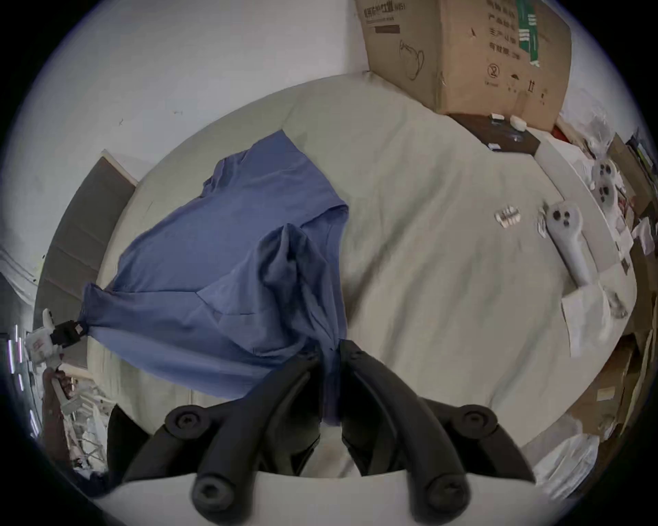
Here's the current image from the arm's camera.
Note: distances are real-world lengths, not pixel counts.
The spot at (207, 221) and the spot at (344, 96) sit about 49.8 centimetres from each other.
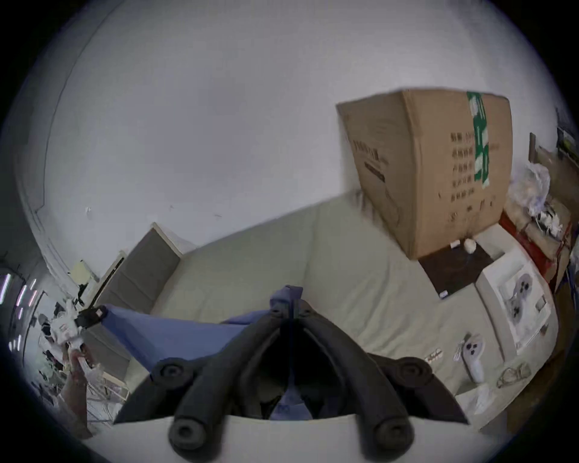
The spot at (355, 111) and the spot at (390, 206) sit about 37.2 centimetres from each other.
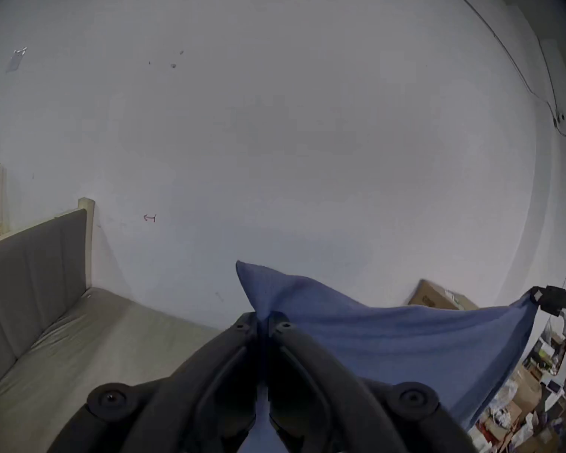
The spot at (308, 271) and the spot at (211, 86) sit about 77.2 centimetres from each other.
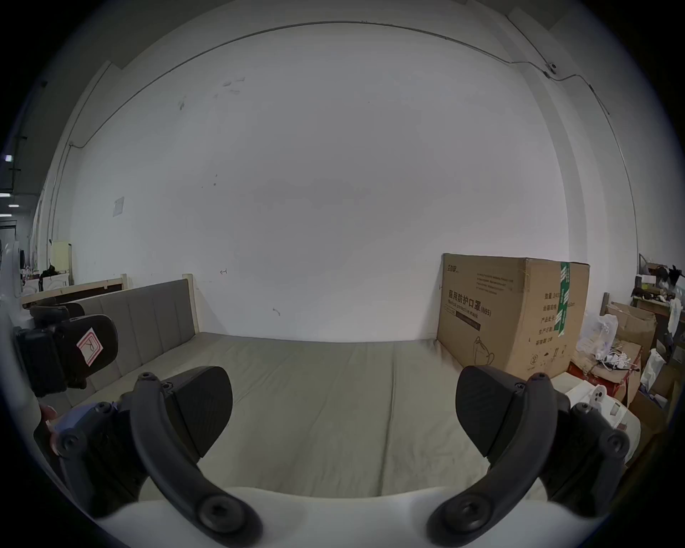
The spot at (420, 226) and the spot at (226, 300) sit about 120.2 centimetres from each other.
